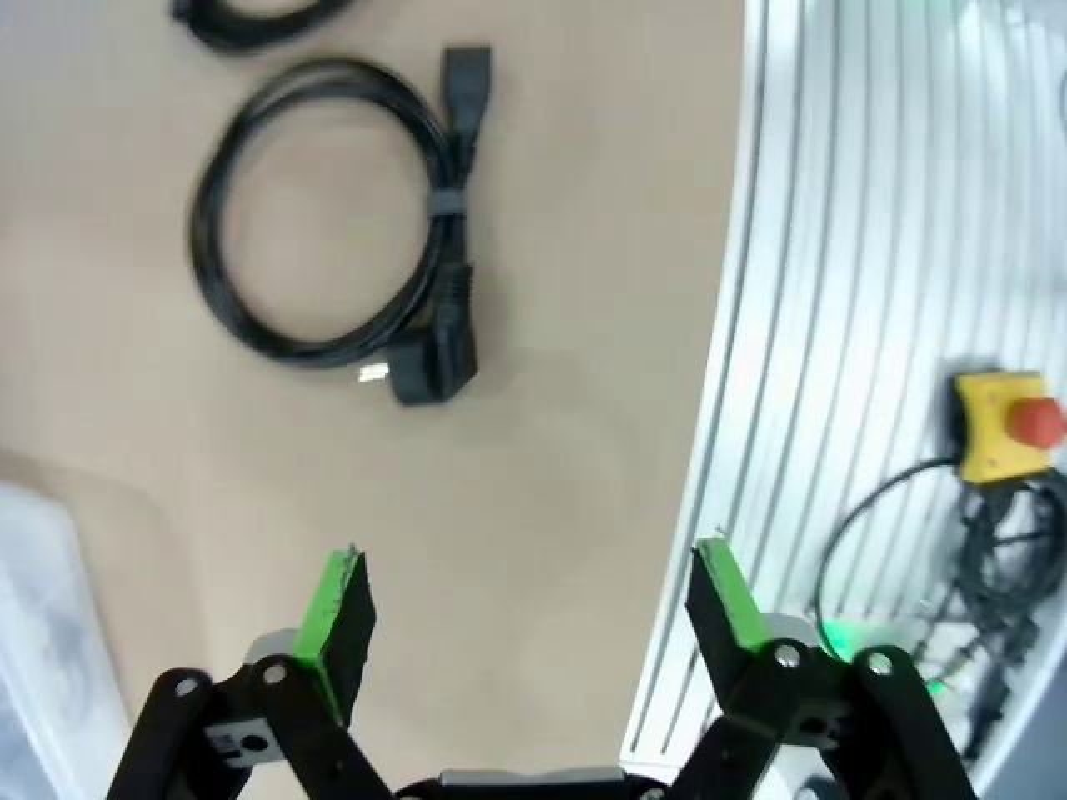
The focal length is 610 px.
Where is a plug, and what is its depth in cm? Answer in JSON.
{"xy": [430, 359], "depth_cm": 26.9}
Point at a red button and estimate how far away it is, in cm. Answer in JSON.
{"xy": [1036, 420], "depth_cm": 31.1}
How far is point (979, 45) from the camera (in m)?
0.342
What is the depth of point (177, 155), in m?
0.286
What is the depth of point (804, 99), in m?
0.376
